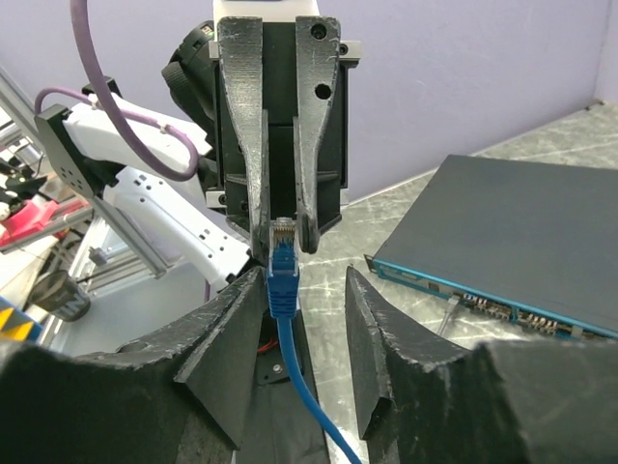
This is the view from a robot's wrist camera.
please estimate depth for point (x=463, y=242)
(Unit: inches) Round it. 22 in
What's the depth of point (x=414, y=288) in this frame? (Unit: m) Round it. 0.58 m
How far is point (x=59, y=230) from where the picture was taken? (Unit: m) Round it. 1.23 m
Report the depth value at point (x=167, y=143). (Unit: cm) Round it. 36 cm
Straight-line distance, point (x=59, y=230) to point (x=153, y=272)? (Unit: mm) 633 mm
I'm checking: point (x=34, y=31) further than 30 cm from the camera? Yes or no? yes
